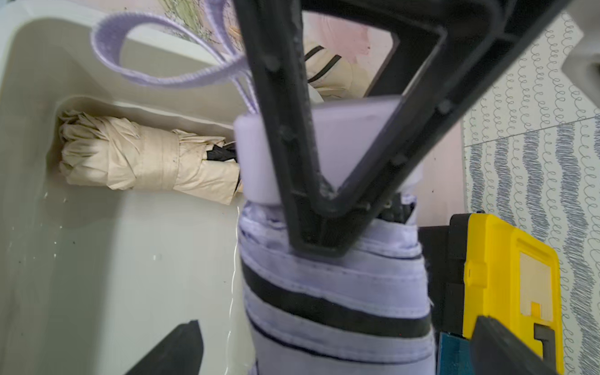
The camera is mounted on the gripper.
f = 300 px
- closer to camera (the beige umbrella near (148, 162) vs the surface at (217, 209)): beige umbrella near (148, 162)
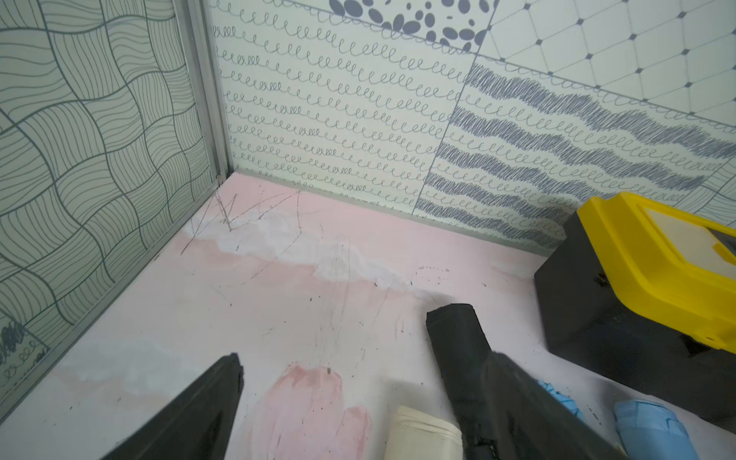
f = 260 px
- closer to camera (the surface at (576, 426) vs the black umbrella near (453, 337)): surface at (576, 426)
